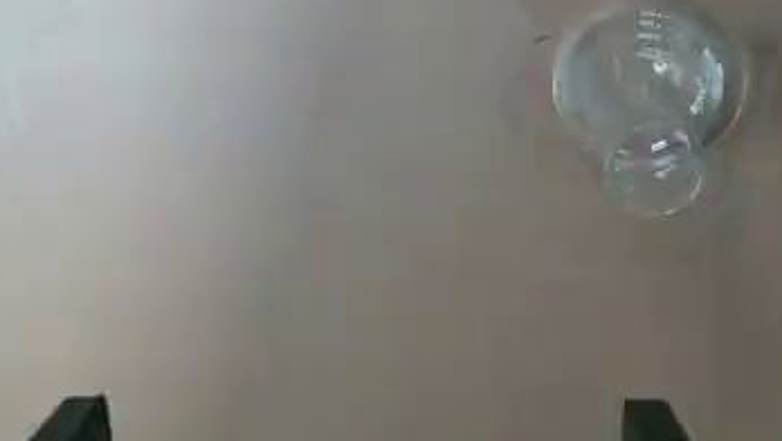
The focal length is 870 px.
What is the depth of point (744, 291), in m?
0.467
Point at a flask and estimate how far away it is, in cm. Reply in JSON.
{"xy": [646, 95], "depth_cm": 44.9}
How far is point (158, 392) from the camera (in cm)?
55.7
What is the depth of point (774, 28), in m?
0.430
